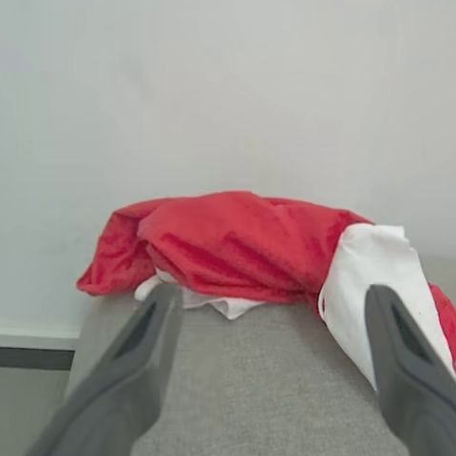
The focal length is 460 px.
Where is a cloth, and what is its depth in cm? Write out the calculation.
Location: (241, 243)
Opposite edges: (221, 296), (227, 192)
Size in the image = √((227 − 221)² + (296 − 192)²) = 104 px
Actual size ≈ 7.4 cm
Depth = focal length × actual size / size in the image = 460 × 7.4 / 104 = 32.7 cm
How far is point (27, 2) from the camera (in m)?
0.42
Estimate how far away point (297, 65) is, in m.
0.50
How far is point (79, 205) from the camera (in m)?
0.55
